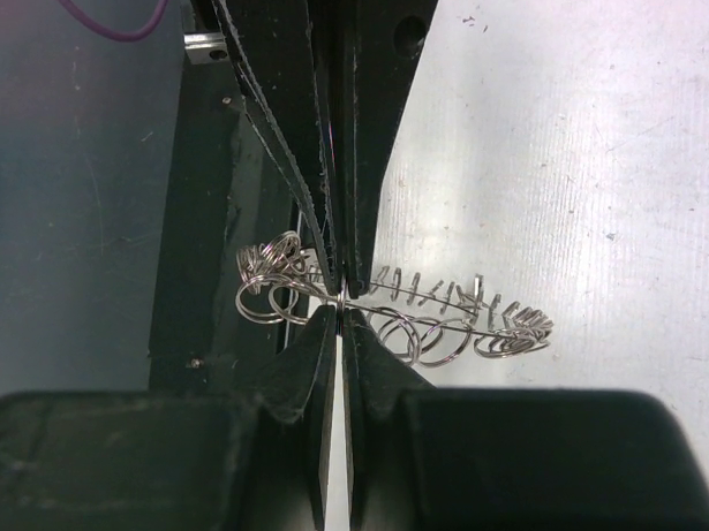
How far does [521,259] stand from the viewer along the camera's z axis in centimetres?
33.5

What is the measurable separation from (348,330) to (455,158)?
26.3cm

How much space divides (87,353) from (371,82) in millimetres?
454

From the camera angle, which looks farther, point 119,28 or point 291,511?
point 119,28

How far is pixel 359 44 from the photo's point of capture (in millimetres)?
102

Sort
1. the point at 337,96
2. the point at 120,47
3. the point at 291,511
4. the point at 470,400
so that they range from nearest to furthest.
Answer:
the point at 470,400 → the point at 291,511 → the point at 337,96 → the point at 120,47

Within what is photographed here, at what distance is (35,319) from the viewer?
471 mm

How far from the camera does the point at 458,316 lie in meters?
0.345

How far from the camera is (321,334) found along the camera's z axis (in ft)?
0.383

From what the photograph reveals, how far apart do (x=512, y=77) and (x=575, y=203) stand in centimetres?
10.8

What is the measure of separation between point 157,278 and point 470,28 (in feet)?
1.150

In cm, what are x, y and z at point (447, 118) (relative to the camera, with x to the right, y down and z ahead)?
(7.4, -11.6, 35.7)

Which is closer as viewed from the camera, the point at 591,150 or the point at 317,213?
the point at 317,213

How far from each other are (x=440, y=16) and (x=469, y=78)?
6.0 cm

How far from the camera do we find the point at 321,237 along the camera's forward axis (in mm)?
132

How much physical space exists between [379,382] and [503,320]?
10.69 inches

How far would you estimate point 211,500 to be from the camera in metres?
0.031

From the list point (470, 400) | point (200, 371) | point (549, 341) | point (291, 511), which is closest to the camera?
point (470, 400)

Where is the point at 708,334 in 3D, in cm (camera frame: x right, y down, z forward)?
(23.2, 4.5, 29.8)

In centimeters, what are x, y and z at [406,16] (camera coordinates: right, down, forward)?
(1.2, -5.5, 10.0)

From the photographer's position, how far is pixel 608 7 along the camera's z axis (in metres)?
0.328

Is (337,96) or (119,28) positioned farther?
(119,28)

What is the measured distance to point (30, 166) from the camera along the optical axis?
48.7 centimetres
